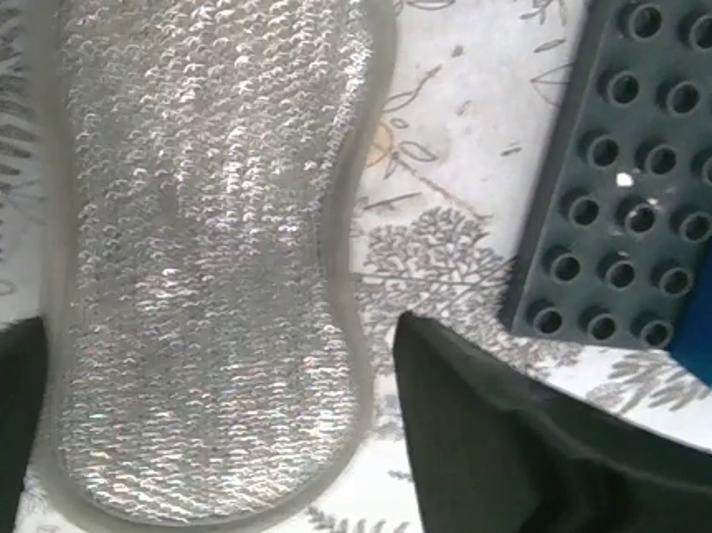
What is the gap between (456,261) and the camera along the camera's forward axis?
211mm

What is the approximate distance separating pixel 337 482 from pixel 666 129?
0.459 feet

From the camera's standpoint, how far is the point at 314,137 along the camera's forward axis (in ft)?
0.618

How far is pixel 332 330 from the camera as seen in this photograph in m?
0.210

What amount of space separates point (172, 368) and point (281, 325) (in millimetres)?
34

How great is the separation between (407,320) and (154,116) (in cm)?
8.3

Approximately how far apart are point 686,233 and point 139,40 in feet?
0.509

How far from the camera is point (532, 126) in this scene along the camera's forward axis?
20.0cm

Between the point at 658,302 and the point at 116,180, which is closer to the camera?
the point at 116,180

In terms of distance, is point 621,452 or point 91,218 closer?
point 621,452

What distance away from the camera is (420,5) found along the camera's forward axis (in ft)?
0.598

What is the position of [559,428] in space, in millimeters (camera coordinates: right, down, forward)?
(24, 19, 91)

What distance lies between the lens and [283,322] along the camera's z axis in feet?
0.677

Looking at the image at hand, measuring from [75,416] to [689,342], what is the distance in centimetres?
17.7

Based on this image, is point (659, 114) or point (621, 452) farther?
point (659, 114)

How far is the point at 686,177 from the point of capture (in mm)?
204

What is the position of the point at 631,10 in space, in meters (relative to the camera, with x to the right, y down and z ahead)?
(0.066, -0.063, 0.183)

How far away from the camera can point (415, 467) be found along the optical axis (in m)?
0.136

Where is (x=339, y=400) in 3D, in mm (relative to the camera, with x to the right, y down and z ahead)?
(-6, 41, 219)

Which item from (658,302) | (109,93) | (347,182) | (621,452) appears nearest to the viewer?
(621,452)

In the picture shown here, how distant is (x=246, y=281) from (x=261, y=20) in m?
0.071

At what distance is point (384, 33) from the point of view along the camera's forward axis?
18.3 cm

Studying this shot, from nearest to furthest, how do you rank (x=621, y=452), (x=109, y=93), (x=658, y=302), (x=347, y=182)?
1. (x=621, y=452)
2. (x=109, y=93)
3. (x=347, y=182)
4. (x=658, y=302)
